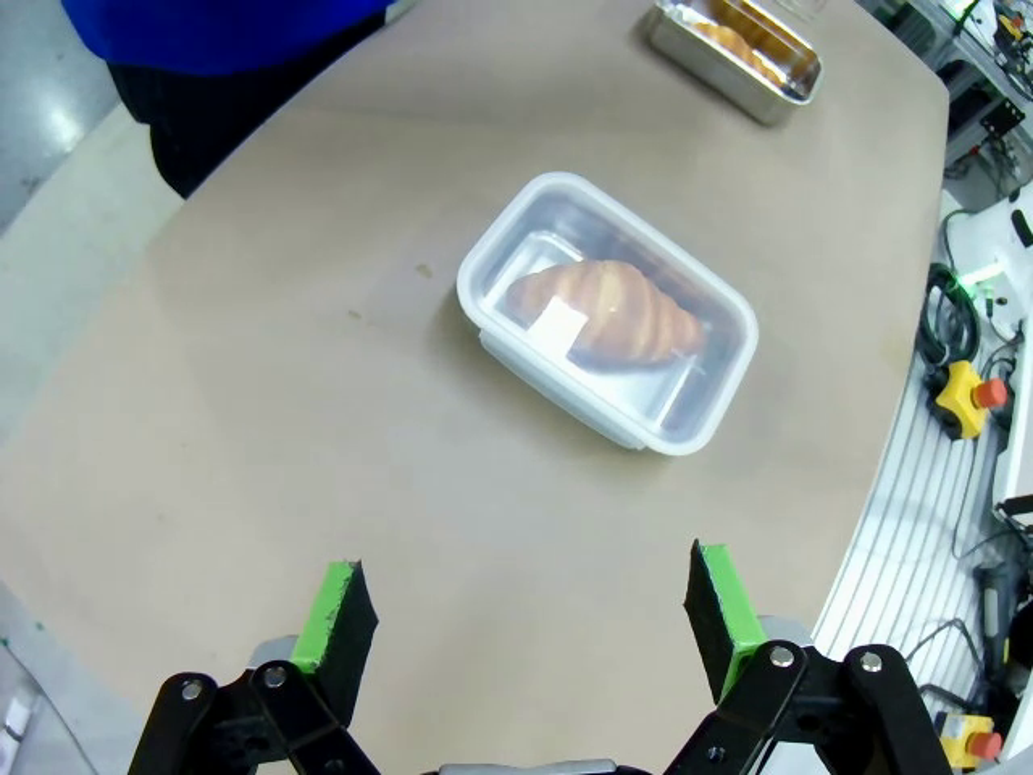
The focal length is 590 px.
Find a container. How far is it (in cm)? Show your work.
Pixel: (598, 310)
Edge pixels: (487, 230), (727, 406)
Size in pixels = √((727 - 487)² + (406 - 230)²) = 298 px
Real size ≈ 19.4 cm
Distance = focal length × real size / size in pixels = 590 × 19.4 / 298 = 38.4 cm
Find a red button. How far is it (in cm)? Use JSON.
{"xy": [991, 394], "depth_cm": 57.6}
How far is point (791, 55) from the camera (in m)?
0.520
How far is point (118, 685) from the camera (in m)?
0.297
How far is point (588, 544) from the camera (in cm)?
38.8
